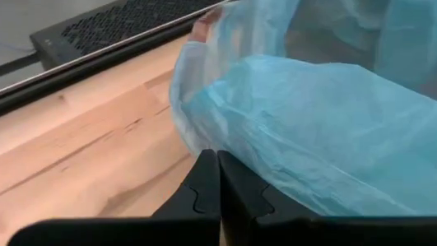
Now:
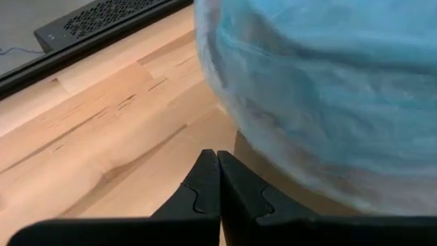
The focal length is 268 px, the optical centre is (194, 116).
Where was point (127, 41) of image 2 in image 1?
[135, 62]
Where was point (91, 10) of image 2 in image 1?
[90, 19]
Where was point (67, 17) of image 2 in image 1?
[65, 24]
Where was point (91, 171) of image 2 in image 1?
[98, 195]
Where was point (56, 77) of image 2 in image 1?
[61, 94]
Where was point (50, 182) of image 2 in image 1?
[55, 204]
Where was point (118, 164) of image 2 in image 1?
[125, 188]
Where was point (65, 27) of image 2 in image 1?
[63, 34]
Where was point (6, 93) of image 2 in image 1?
[10, 107]
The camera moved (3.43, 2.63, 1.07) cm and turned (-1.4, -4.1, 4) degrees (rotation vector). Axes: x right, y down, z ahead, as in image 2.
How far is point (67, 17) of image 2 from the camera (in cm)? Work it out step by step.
Same point in image 1: (65, 24)
Lens distortion: small
Without the rotation = (65, 24) rotated by (1.4, 4.1, -4) degrees = (81, 28)
Shift in x = 81 - 67 = 14 px
Pixels from centre = 81 - 194 = -113 px
Depth = (focal length · move right - pixels from centre · move ahead) / shift = (268 · 3.43 - (-113) · 1.07) / 14 = (919.24 - (-120.91)) / 14 = 1040.15 / 14 = 74.3 cm
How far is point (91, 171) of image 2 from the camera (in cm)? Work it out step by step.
Same point in image 1: (98, 195)
Lens distortion: small
Without the rotation = (98, 195) rotated by (1.4, 4.1, -4) degrees = (125, 192)
Shift in x = 125 - 91 = 34 px
Pixels from centre = 125 - 194 = -69 px
Depth = (focal length · move right - pixels from centre · move ahead) / shift = (268 · 3.43 - (-69) · 1.07) / 34 = (919.24 - (-73.83)) / 34 = 993.07 / 34 = 29.2 cm
